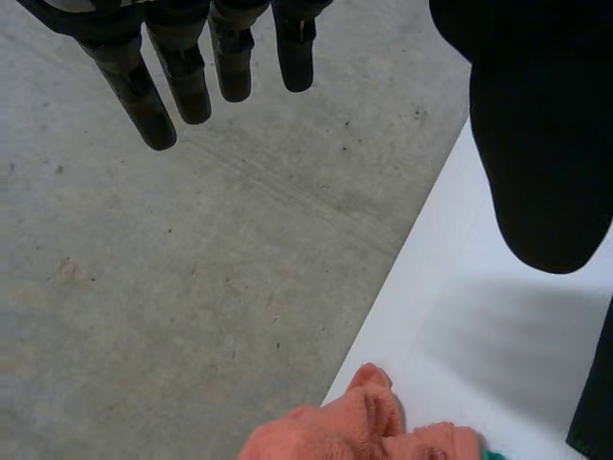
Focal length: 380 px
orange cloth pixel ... 364,432
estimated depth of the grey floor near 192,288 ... 54.1 centimeters
